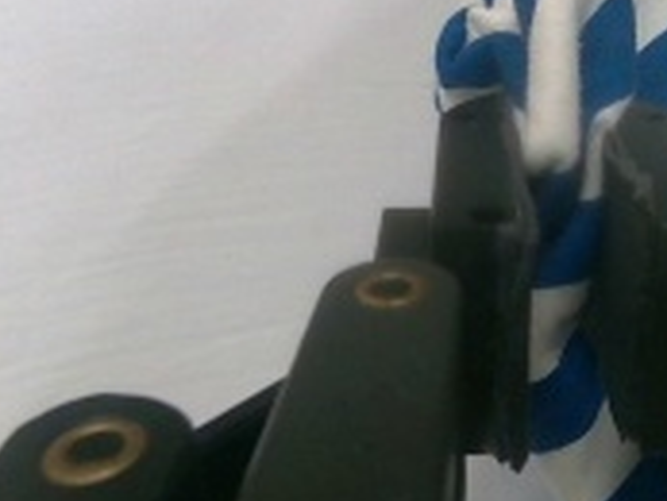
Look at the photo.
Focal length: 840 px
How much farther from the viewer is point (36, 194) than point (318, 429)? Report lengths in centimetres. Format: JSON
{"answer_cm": 12.7}
